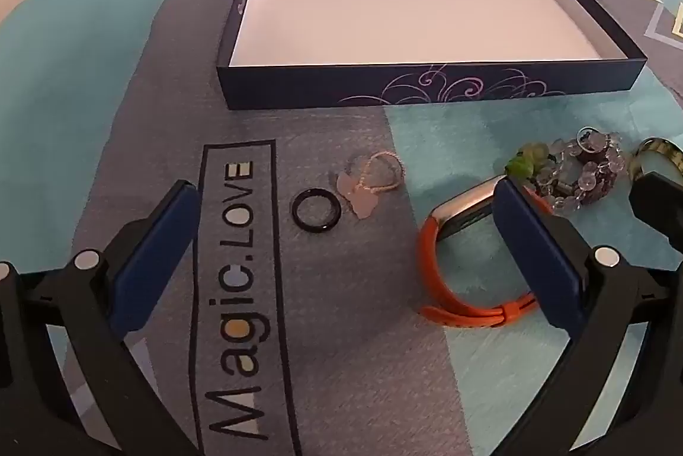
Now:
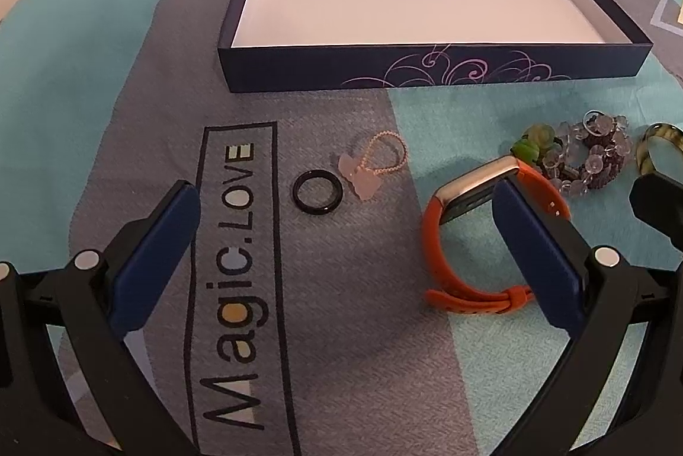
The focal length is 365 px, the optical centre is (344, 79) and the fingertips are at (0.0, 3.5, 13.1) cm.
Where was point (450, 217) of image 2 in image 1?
[446, 234]
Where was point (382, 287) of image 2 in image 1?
[379, 303]
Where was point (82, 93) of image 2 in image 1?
[78, 107]
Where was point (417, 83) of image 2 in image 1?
[413, 101]
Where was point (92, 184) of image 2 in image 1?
[92, 201]
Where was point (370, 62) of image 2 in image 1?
[367, 82]
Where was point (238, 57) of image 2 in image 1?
[236, 75]
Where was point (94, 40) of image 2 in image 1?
[90, 52]
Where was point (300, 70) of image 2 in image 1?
[297, 88]
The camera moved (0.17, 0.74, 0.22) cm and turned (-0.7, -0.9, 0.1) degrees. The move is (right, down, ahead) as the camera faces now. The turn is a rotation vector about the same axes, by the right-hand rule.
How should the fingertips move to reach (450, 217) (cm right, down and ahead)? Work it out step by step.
Match in image 1: (446, 234)
Lens distortion: too large to triangulate
Estimated depth ≈ 14.3 cm
Right of the camera ≈ 4.5 cm
Down from the camera ≈ 5.9 cm
From the fingertips = (right, down, depth) - fingertips = (4.5, 5.9, 14.3) - (0.0, 3.5, 13.1) = (4.5, 2.4, 1.2) cm
Between the fingers? no
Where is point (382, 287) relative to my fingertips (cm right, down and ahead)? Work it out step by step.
Match in image 1: (379, 303)
Lens distortion: too large to triangulate
Estimated depth ≈ 12.6 cm
Right of the camera ≈ 1.5 cm
Down from the camera ≈ 8.2 cm
From the fingertips = (right, down, depth) - fingertips = (1.5, 8.2, 12.6) - (0.0, 3.5, 13.1) = (1.5, 4.7, -0.5) cm
Between the fingers? no
